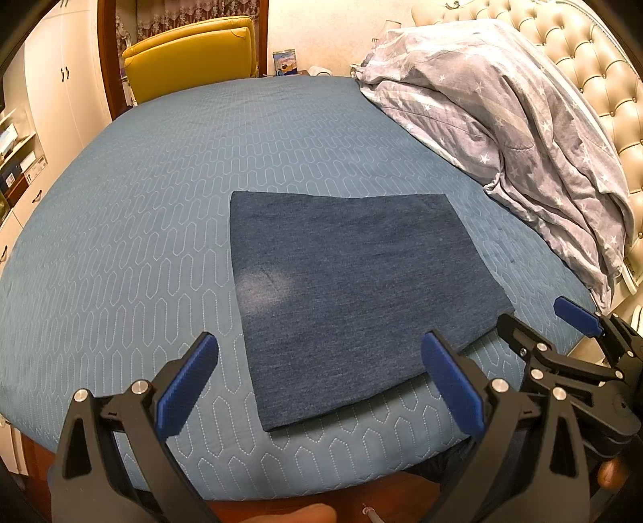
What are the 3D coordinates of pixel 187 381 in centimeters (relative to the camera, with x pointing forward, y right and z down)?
(7.8, -5.0, 4.2)

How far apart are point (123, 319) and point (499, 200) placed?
2.440 feet

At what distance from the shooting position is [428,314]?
0.245 metres

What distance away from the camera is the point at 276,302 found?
24.4 cm

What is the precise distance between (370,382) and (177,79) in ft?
5.915

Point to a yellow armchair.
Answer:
(193, 52)

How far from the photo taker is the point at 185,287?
286 millimetres

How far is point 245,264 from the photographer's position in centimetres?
27.0

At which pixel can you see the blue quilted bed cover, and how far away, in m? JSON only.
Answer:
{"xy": [161, 225], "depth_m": 0.352}

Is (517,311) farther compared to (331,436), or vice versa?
(517,311)

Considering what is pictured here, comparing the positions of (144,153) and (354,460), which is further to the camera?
(144,153)

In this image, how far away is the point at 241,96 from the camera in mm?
841

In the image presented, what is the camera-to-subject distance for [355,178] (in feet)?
1.498

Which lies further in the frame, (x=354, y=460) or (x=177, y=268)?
(x=177, y=268)

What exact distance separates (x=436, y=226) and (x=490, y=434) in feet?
1.036

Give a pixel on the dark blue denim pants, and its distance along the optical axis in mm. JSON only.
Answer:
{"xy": [346, 290], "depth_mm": 258}

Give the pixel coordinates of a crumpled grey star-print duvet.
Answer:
(523, 133)

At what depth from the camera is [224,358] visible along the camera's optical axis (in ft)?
0.784

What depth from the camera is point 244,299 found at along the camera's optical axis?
0.809 ft

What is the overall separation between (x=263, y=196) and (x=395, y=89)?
0.714 meters

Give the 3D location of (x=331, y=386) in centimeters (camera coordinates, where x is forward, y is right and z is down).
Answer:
(19.8, 1.0, 9.9)

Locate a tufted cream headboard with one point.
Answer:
(595, 81)
